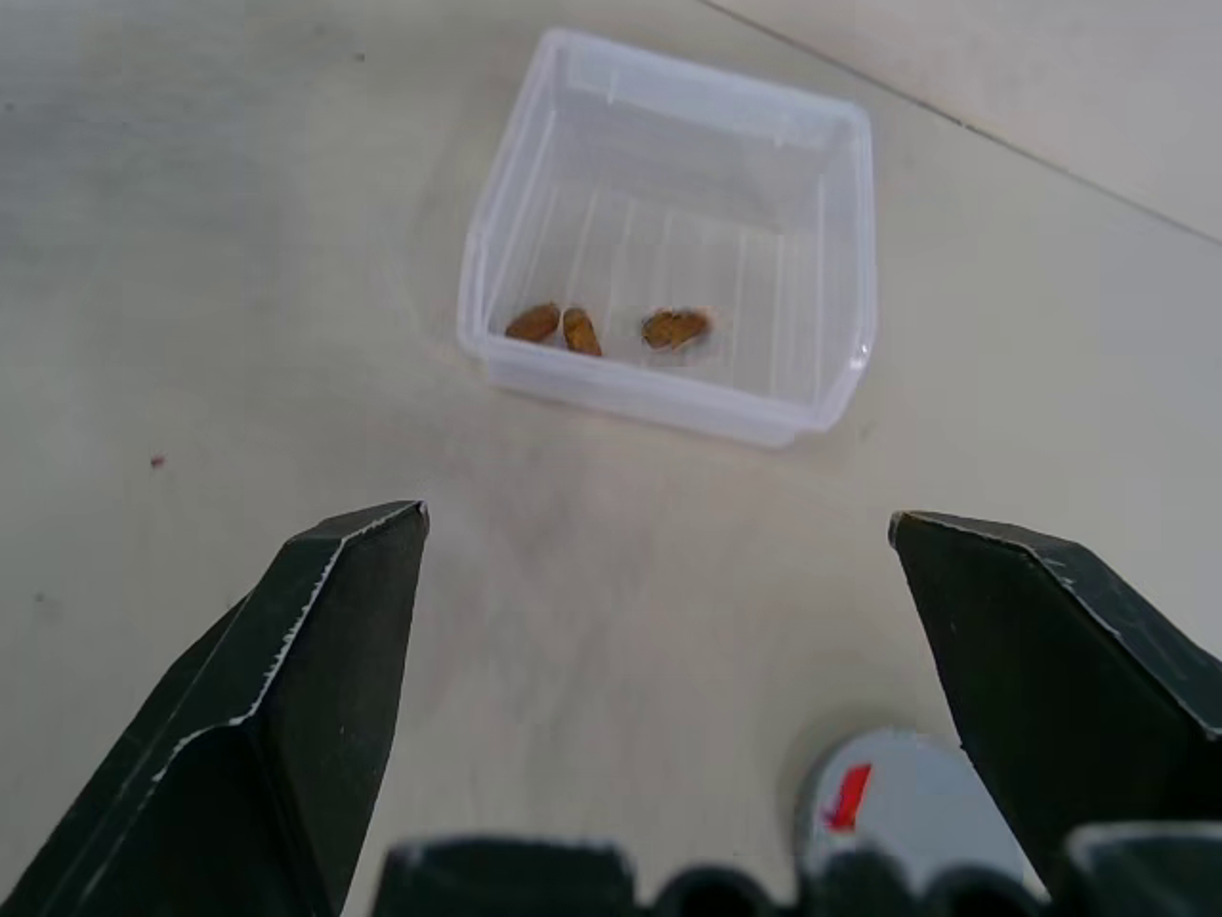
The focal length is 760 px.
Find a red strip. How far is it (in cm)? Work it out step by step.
Location: (842, 820)
Edge pixels: (838, 829), (856, 767)
Size in pixels = sqrt((856 - 838)^2 + (829 - 767)^2) = 65 px
Actual size: about 1.5 cm
Depth = focal length * actual size / size in pixels = 760 * 1.5 / 65 = 17.5 cm
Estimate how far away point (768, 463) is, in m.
0.23
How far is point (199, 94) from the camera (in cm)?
25.6
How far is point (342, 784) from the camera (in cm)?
7.1
